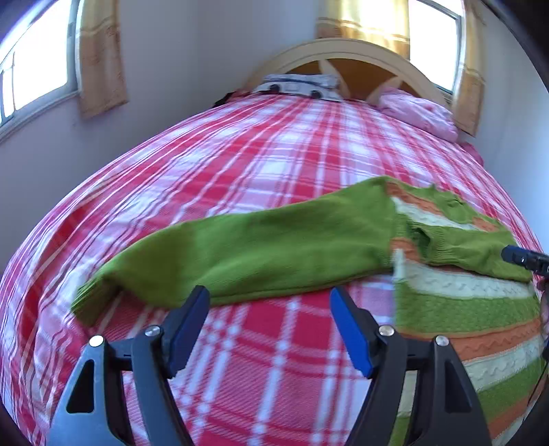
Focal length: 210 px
the spot at pixel (353, 160) depth value - 37cm.
the spot at pixel (167, 283) depth value - 16cm.
the spot at pixel (96, 178) depth value - 31cm.
the spot at pixel (242, 80) depth value - 142cm.
the spot at pixel (289, 263) depth value - 18cm.
the spot at pixel (102, 238) depth value - 20cm.
distance the spot at pixel (247, 327) to the spot at pixel (96, 178) - 42cm.
distance from the spot at pixel (167, 283) to the spot at pixel (289, 263) - 11cm.
